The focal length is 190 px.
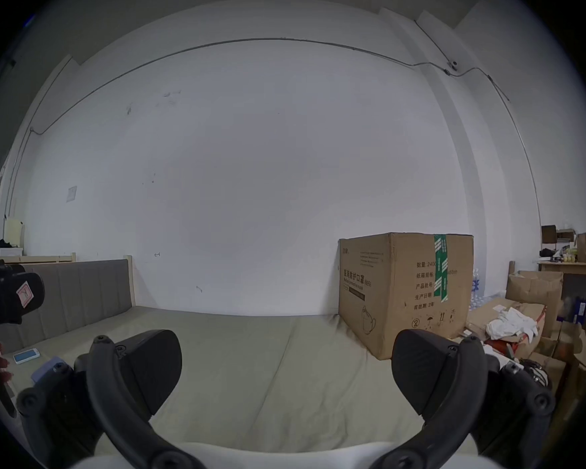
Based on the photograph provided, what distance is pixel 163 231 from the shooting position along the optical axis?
1121 millimetres

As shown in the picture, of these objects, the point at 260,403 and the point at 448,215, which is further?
the point at 448,215

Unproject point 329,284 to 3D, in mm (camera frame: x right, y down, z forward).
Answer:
(236, 322, 1190)

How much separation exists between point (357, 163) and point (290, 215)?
0.623m

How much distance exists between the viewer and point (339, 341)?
0.764 m

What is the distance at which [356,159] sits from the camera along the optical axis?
1.264 meters

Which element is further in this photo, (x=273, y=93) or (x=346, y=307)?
(x=273, y=93)

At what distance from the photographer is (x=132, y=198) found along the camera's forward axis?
3.652 ft

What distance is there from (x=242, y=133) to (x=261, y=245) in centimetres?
81.8

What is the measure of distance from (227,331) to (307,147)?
1.250 m

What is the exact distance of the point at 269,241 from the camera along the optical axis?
117.8 cm

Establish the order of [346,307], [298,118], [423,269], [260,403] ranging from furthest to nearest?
[298,118] > [346,307] > [423,269] > [260,403]

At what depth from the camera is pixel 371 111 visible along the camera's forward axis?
1.313 m

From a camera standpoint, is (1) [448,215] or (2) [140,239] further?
(1) [448,215]

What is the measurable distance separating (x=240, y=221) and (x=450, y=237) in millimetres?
1145

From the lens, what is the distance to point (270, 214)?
3.906 feet

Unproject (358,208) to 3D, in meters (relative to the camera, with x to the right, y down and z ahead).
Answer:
(0.446, -0.180, 1.239)

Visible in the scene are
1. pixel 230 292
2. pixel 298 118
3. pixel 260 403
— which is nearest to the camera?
pixel 260 403

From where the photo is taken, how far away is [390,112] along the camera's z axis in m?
1.329

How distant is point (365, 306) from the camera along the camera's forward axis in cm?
78.6

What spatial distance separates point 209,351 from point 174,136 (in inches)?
58.81

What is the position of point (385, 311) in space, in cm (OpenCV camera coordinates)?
(34.4, 27.8, 60.6)

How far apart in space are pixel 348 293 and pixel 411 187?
980mm
